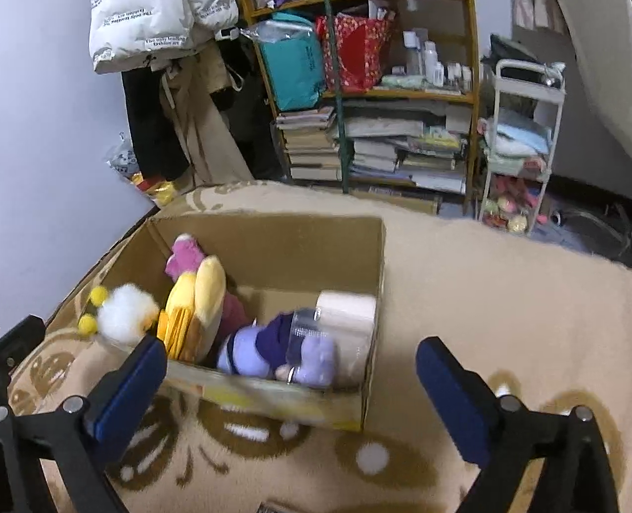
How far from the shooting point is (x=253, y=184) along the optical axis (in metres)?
0.563

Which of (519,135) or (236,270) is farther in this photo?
(519,135)

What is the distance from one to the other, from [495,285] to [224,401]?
0.306 m

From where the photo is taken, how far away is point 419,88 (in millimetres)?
787

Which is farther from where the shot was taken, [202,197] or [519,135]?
[519,135]

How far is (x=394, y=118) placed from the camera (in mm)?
926

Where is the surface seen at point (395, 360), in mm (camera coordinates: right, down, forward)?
(76, 97, 270)

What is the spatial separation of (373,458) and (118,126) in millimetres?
1325

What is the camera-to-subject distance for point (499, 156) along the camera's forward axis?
26.99 inches

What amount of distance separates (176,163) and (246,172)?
269 millimetres

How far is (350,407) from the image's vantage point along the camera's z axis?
170 millimetres

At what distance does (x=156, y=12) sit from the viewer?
1.660ft

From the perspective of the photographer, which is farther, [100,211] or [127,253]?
[100,211]

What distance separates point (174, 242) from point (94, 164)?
0.997 meters

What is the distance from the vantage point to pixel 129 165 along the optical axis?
37.93 inches

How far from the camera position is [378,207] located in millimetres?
440

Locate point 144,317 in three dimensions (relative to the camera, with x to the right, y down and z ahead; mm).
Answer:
(-131, 48, 205)

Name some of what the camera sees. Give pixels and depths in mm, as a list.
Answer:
- cluttered wooden shelf [471, 97]: 722 mm
- pale roll [347, 314]: 245 mm
- yellow plush [199, 305]: 212 mm
- pink bow [185, 257]: 285 mm
- white cart [520, 142]: 644 mm
- beige patterned blanket [491, 295]: 299 mm
